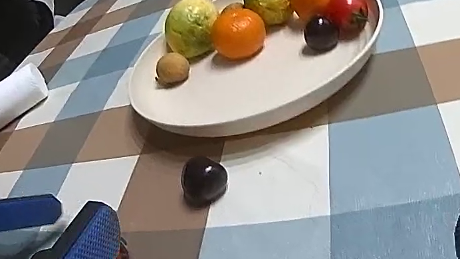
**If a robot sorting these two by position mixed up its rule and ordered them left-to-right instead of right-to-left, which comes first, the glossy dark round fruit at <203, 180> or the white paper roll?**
the white paper roll

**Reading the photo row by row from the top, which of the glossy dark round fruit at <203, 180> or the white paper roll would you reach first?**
the white paper roll

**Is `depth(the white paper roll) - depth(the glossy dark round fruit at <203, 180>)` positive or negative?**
positive

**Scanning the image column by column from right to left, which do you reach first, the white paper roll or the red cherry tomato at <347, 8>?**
the red cherry tomato

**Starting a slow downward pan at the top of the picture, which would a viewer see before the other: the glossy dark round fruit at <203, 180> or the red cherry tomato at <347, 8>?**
the red cherry tomato

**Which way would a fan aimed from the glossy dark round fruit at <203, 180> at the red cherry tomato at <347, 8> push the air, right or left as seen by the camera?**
right

